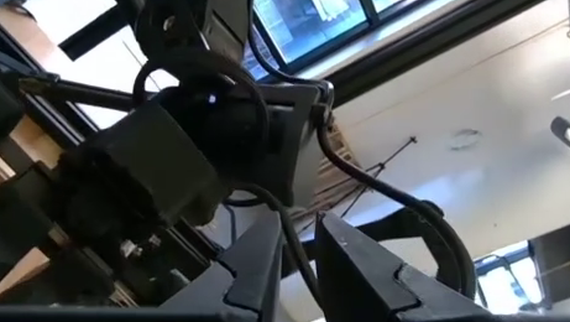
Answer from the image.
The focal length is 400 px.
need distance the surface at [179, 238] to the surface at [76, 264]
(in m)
Approx. 0.50 metres

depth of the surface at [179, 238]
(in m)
Approx. 0.66 metres

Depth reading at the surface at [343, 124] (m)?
Approx. 3.24 metres

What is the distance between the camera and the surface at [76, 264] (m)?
Approx. 0.18 metres

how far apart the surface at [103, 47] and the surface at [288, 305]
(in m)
Approx. 2.63 metres

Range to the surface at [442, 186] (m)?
Approx. 3.33 metres

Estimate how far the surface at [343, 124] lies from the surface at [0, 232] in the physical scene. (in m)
Approx. 3.15 metres

